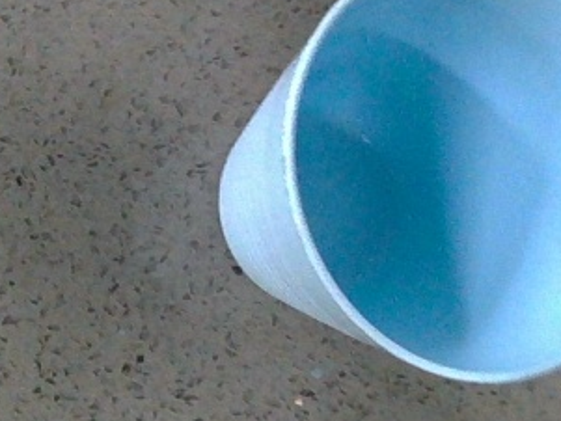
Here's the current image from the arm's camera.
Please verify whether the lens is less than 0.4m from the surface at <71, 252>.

yes

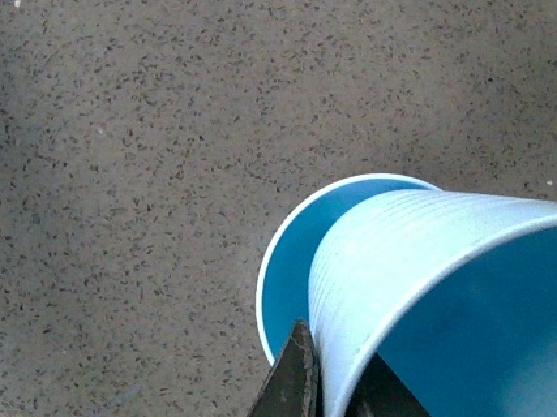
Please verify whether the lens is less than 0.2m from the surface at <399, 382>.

yes

